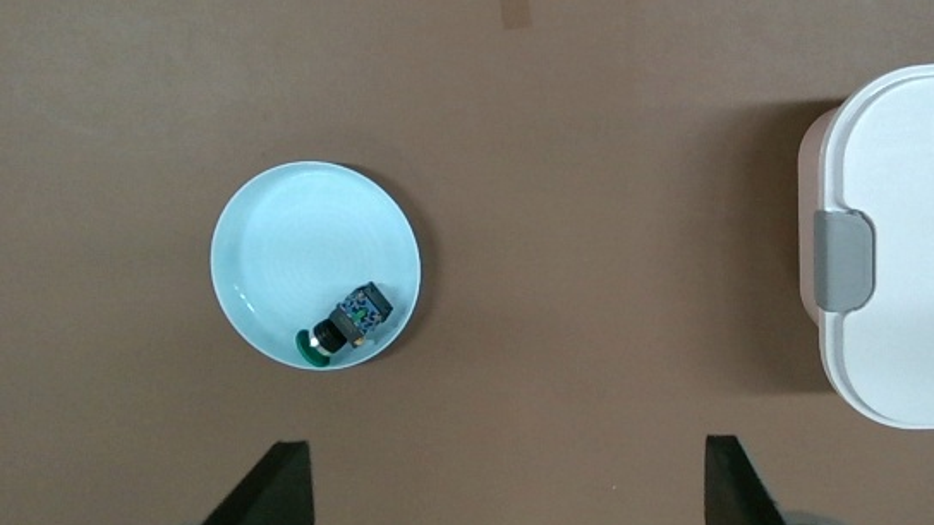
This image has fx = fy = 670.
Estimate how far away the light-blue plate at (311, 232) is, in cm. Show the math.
Real size ≈ 18.4 cm
Edges: (212, 265), (419, 265)
Apparent size = 419 - 212 = 207 px
Depth = focal length × real size / apparent size = 670 × 18.4 / 207 = 59.6 cm
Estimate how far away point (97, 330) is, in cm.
61.0
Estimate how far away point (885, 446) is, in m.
0.588
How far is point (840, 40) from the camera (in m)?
0.544
